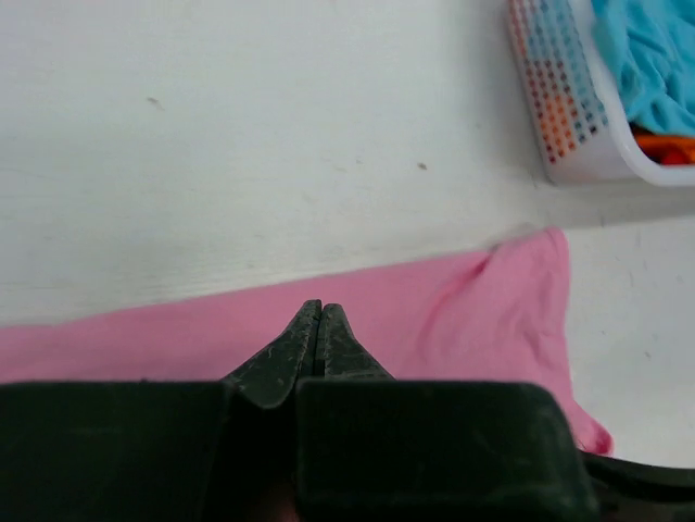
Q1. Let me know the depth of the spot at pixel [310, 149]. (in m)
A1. approximately 0.32 m

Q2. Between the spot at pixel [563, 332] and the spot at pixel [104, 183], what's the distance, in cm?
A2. approximately 35 cm

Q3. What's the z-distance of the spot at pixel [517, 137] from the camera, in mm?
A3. approximately 384 mm

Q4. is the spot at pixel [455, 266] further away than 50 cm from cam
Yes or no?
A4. no

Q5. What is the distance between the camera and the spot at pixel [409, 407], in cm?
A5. approximately 3 cm

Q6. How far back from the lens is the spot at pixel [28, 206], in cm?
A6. approximately 26 cm

